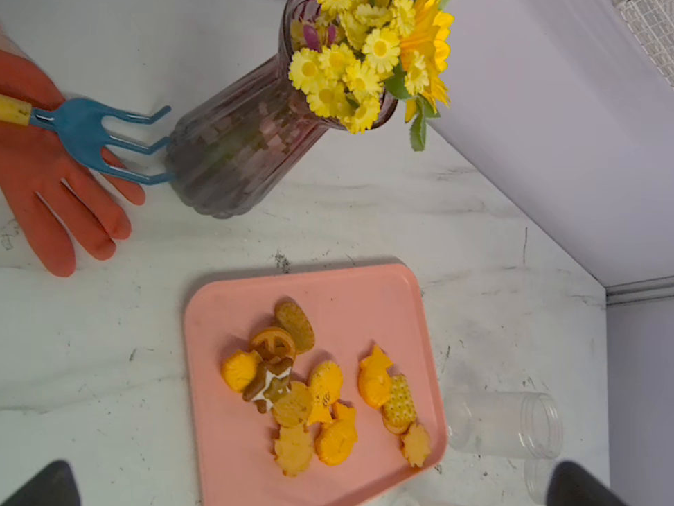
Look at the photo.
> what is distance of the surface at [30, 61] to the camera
36.3 cm.
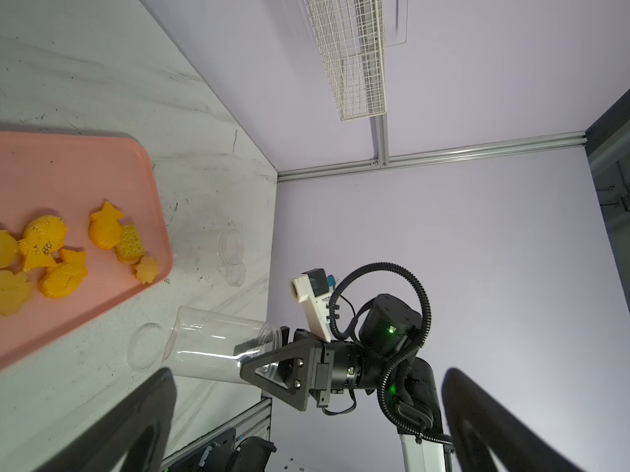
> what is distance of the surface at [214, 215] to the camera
61.8 cm.
